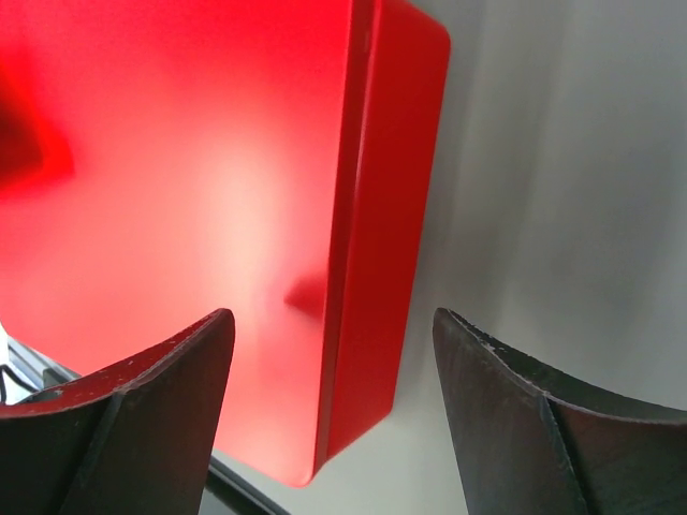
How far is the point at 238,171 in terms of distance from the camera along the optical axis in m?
0.153

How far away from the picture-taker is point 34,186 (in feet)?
0.716

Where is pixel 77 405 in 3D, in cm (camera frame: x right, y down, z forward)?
(-4.2, 2.3, 6.6)

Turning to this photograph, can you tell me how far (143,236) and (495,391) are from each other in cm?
15.3

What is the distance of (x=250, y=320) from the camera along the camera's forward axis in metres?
0.164

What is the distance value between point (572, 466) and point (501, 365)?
3.3cm

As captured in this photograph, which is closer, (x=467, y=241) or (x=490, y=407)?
(x=490, y=407)

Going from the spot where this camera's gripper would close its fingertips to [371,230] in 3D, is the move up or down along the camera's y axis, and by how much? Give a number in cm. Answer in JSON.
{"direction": "up", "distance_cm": 3.1}

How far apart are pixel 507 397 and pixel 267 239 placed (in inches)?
3.82

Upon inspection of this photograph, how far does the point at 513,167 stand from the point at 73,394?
161 millimetres

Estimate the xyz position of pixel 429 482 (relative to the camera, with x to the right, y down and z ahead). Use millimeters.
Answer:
(44, 112, 211)

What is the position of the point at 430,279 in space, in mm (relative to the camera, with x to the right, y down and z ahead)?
(41, 9, 196)

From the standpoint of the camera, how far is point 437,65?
0.163 m

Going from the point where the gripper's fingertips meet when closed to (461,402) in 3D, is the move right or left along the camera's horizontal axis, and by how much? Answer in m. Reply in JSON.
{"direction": "right", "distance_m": 0.037}

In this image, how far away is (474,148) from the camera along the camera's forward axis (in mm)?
175

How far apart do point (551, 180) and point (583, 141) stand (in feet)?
0.056

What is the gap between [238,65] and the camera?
144mm

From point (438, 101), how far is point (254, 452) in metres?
0.167

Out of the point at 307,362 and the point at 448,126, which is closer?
the point at 307,362

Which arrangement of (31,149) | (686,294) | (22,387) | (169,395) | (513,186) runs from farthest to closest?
(22,387), (31,149), (513,186), (686,294), (169,395)

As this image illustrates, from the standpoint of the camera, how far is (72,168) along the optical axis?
0.669ft

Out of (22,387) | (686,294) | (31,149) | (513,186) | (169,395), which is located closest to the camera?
(169,395)

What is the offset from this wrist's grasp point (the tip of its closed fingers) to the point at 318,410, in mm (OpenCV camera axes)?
(-6, 36, 9)

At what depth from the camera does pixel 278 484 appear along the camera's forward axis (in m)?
0.295

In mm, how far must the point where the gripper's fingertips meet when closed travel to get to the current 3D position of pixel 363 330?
25

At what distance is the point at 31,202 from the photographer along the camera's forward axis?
22.3cm

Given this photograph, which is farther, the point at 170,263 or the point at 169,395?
the point at 170,263
